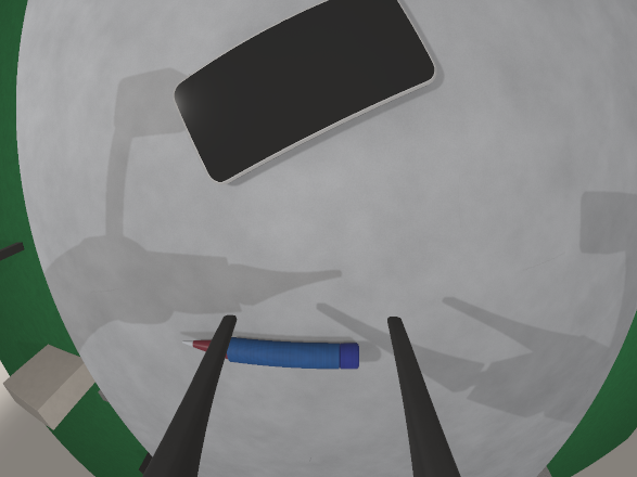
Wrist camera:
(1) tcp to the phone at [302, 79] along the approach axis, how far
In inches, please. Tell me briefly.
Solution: About 2.4 inches, forward only.
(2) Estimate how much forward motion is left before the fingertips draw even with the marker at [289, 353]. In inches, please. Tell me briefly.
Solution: Approx. 0.8 inches.
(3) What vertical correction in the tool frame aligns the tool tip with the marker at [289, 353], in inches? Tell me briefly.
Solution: Jog 2.1 inches down.
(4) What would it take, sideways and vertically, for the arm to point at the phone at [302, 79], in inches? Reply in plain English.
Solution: Needs 0.2 inches left and 4.2 inches up to point at the phone at [302, 79].
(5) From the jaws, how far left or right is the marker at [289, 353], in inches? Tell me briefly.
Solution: Around 0.7 inches left.
